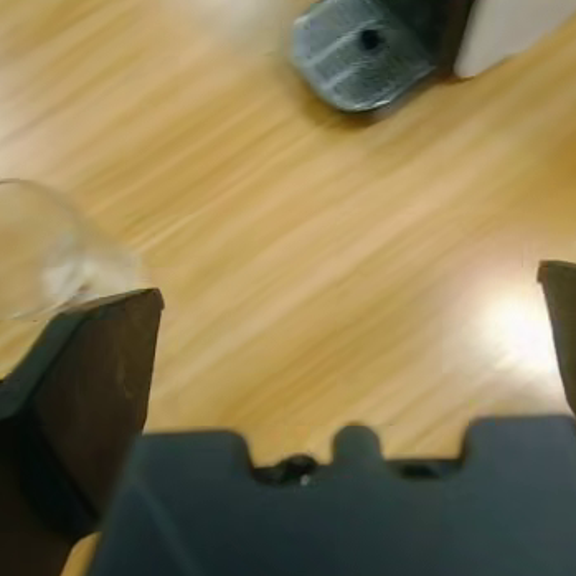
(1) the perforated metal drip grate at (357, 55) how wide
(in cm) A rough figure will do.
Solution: In reality, the perforated metal drip grate at (357, 55) is 7 cm wide.
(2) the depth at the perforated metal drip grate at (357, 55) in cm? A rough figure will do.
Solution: From where the picture was taken, the perforated metal drip grate at (357, 55) is about 32 cm away.
